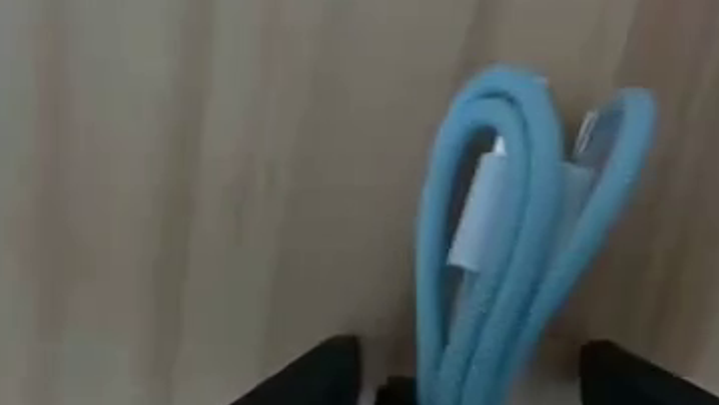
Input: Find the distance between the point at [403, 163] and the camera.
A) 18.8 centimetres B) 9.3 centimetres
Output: B)
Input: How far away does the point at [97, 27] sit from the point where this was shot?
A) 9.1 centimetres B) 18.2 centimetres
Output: A)
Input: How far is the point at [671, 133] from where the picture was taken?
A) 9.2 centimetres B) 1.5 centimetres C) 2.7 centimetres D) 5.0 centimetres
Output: A)
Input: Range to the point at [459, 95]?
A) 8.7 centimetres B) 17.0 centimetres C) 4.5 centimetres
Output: A)
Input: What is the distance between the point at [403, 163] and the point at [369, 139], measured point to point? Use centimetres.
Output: 0.6 centimetres
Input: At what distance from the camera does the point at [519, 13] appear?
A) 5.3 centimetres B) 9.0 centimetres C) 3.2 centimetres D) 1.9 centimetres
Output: B)
